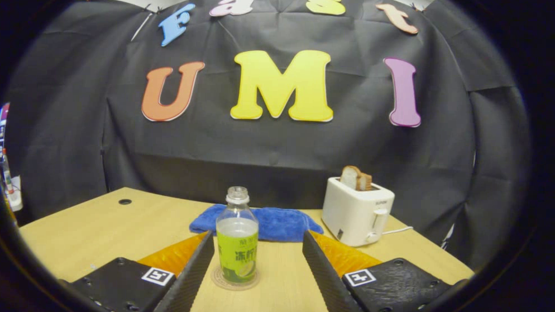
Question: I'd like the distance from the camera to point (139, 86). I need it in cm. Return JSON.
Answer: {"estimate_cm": 67}

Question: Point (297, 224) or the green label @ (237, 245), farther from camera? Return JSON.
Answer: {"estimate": "point (297, 224)"}

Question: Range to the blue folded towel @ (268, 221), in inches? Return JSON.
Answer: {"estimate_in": 19}

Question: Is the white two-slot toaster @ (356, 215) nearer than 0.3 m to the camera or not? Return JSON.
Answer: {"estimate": false}

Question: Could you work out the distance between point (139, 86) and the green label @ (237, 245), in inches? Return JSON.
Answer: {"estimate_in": 40}

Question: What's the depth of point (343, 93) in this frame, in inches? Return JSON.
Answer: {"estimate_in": 22}

